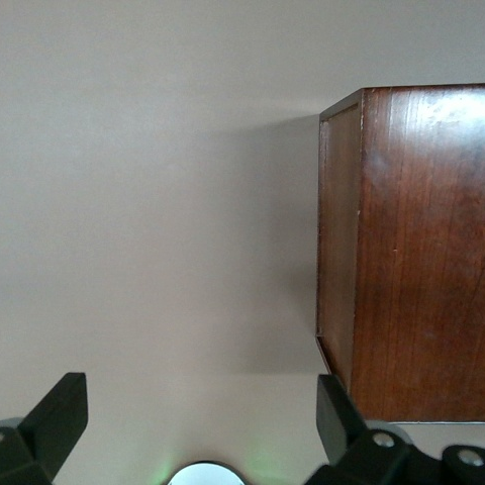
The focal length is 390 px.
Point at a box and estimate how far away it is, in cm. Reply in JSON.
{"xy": [446, 254], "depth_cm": 37.8}
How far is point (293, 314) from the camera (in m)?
0.622
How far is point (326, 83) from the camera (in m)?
0.548
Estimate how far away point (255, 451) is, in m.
0.680
